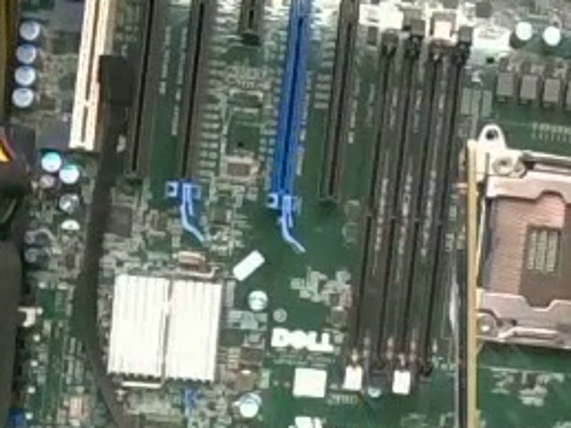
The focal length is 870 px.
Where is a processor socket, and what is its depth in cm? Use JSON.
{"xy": [556, 221], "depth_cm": 38.2}
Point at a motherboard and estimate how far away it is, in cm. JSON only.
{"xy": [320, 45], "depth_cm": 37.1}
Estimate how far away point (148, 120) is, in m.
0.361
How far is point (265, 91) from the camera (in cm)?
37.0
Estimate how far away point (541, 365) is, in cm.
38.7
